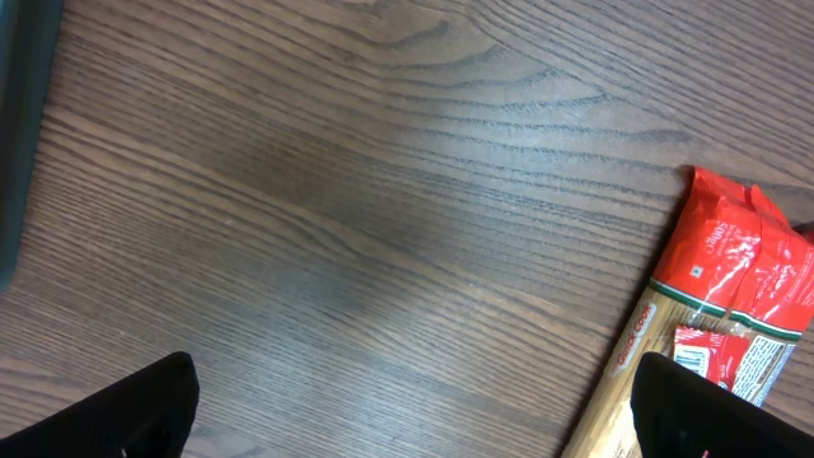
How far does the barcode at (696, 355) sit to either side of the jaws? Give it in mm.
Answer: right 151
What's the forward offset of the barcode at (696, 355) from the fingertips along the tool axis? Give it in mm.
Answer: 93
